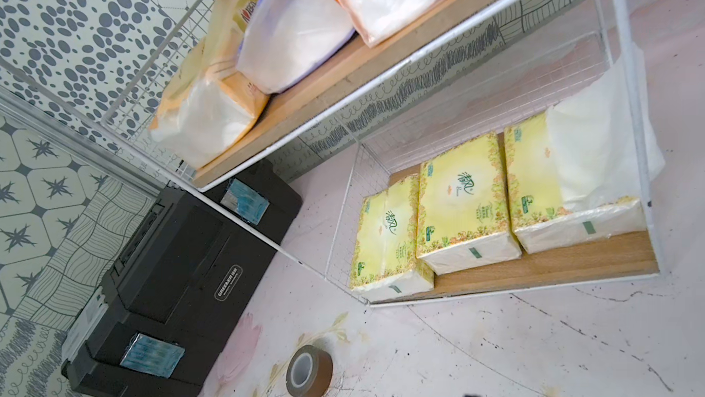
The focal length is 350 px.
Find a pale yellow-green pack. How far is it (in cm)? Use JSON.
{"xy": [463, 218], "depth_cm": 33.0}
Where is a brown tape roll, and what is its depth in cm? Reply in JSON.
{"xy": [309, 371], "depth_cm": 41.7}
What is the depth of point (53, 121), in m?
0.711
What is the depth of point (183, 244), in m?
0.537
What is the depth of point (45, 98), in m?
0.677
